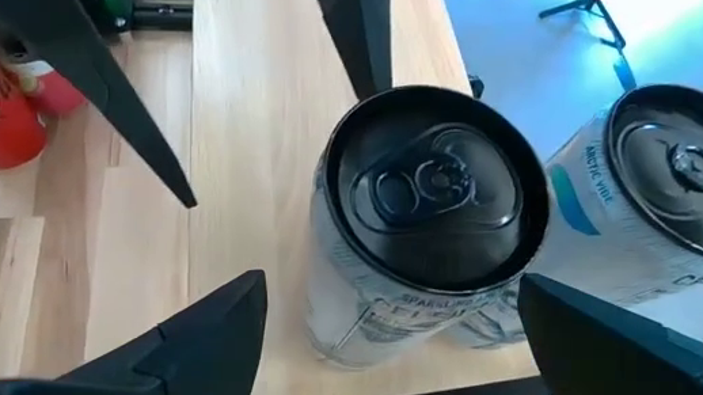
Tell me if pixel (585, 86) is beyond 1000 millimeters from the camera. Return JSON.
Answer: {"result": true}
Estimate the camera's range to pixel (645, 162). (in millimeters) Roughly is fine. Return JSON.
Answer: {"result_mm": 113}
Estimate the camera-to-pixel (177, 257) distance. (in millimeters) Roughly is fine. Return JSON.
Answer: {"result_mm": 386}
